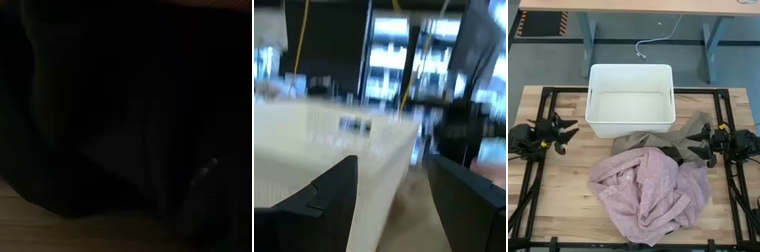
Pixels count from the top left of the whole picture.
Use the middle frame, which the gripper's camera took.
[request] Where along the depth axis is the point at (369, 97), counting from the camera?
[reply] 344.7 cm
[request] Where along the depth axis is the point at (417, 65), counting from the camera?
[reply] 129.1 cm
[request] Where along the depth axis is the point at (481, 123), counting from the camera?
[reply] 57.8 cm
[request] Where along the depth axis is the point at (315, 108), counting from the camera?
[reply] 51.5 cm
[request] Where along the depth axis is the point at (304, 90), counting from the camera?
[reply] 299.2 cm
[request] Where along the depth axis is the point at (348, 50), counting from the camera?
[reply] 331.2 cm
